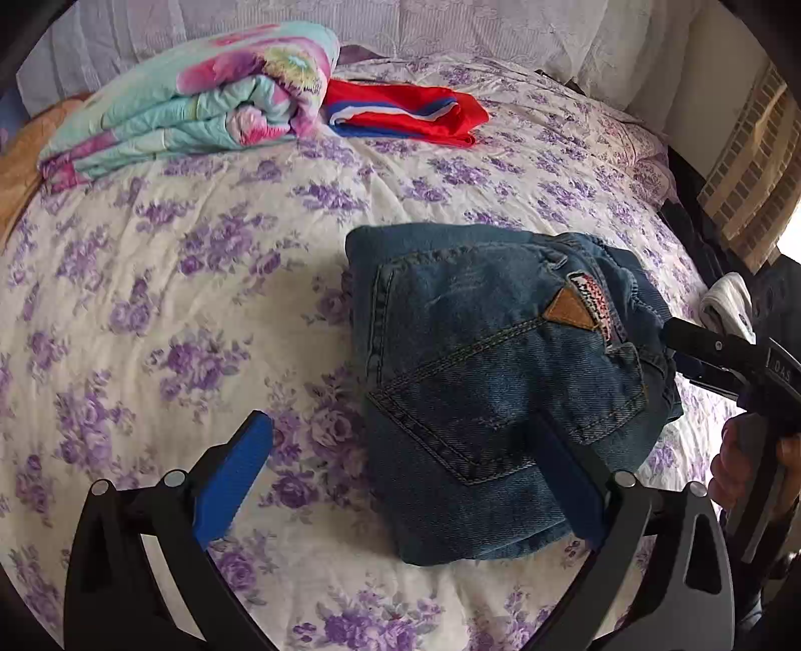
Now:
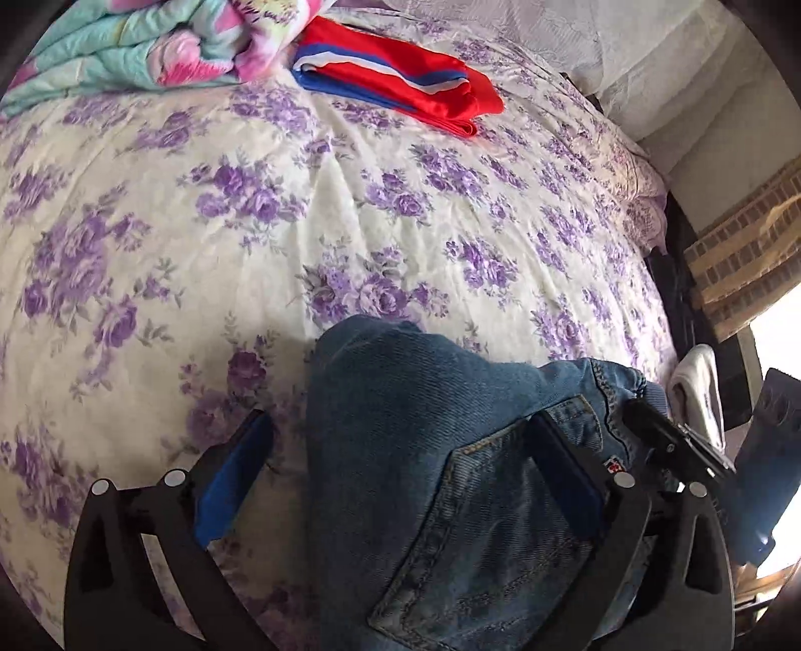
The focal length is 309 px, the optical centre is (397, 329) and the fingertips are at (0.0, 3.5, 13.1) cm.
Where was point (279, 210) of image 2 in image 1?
[353, 205]
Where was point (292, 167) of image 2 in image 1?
[353, 183]
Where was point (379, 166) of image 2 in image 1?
[408, 176]
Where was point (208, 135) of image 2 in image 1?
[294, 171]
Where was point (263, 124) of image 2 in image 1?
[326, 161]
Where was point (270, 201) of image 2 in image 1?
[346, 201]
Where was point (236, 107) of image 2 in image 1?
[304, 153]
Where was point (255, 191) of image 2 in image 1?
[336, 196]
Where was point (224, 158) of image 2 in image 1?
[311, 181]
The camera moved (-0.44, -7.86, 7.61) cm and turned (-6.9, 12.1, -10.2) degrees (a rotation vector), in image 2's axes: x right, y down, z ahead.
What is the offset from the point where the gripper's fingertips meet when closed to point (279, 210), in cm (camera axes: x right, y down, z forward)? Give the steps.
Match in image 1: (353, 205)
Lens distortion: large, but it mostly cancels out here
Without the rotation = (353, 205) rotated by (6.9, -12.1, 10.2) degrees = (308, 139)
Shift in y = 139 − 210 = -71 px
Pixels from centre = 139 − 329 = -190 px
Depth = (focal length × move down − pixels from centre × move ahead) / shift = (309 × (-7.86) − (-190) × 7.61) / (-71) = (-2428.74 − (-1445.9)) / (-71) = -982.84 / (-71) = 13.8 cm
Right of the camera ≈ -5.9 cm
Down from the camera ≈ -5.9 cm
From the fingertips = (right, down, depth) − fingertips = (-5.9, -5.9, 13.8) − (0.0, 3.5, 13.1) = (-5.9, -9.4, 0.7) cm
Between the fingers? no
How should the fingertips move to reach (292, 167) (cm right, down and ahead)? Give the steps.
Match in image 1: (353, 183)
Lens distortion: large, but it mostly cancels out here
Without the rotation = (353, 183) rotated by (6.9, -12.1, 10.2) degrees = (312, 114)
Shift in y = 114 − 167 = -53 px
Pixels from centre = 114 − 329 = -215 px
Depth = (focal length × move down − pixels from centre × move ahead) / shift = (309 × (-7.86) − (-215) × 7.61) / (-53) = (-2428.74 − (-1636.15)) / (-53) = -792.59 / (-53) = 15.0 cm
Right of the camera ≈ -5.9 cm
Down from the camera ≈ -9.2 cm
From the fingertips = (right, down, depth) − fingertips = (-5.9, -9.2, 15.0) − (0.0, 3.5, 13.1) = (-5.9, -12.7, 1.9) cm
Between the fingers? no
